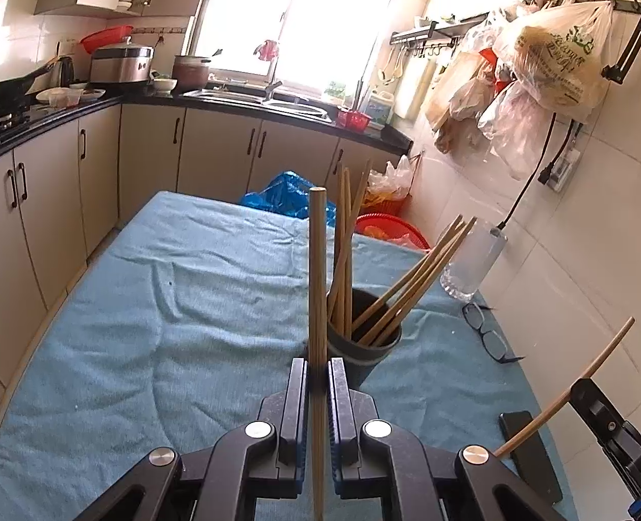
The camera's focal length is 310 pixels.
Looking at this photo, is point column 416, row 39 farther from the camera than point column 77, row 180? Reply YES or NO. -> YES.
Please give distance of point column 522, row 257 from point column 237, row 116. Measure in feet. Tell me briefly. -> Close to 4 ft.
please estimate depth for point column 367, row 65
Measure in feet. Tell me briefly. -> That's 6 ft.
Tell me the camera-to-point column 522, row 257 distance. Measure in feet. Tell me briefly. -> It's 2 ft away.
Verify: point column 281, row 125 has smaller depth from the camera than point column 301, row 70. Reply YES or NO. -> YES.
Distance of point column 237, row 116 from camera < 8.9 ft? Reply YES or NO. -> YES.
